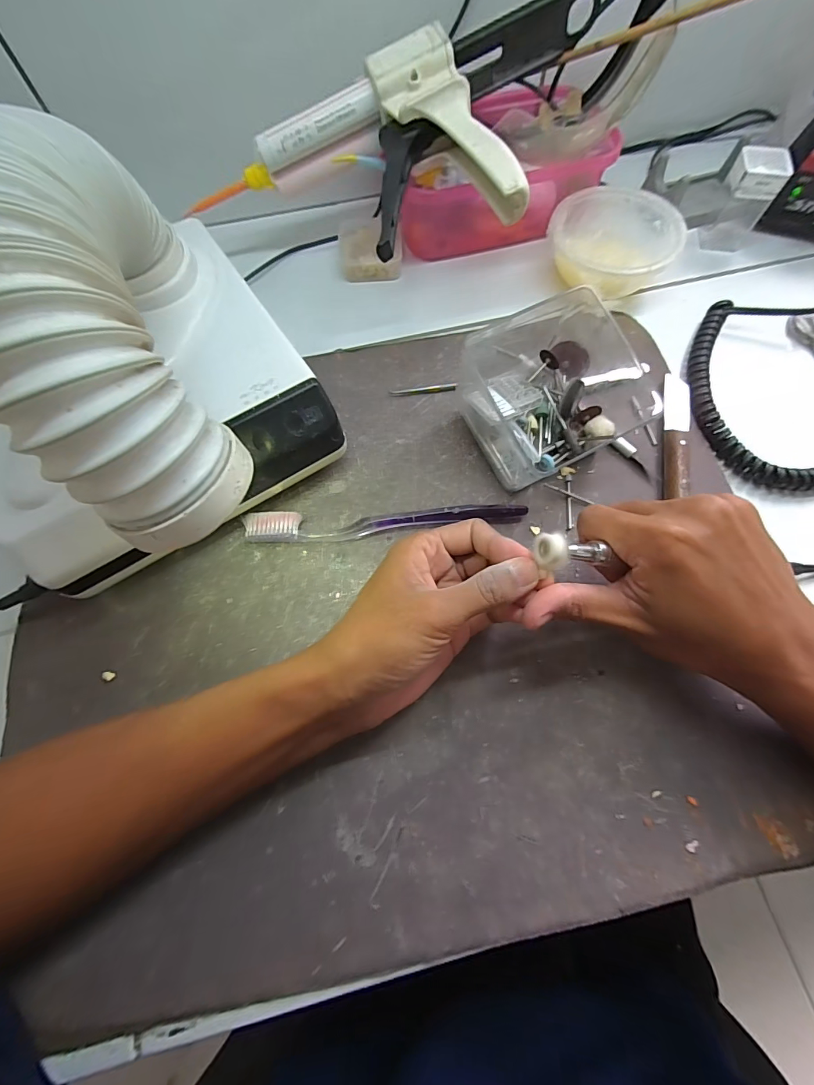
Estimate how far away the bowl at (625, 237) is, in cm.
36.1
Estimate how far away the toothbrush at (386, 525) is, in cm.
28.4
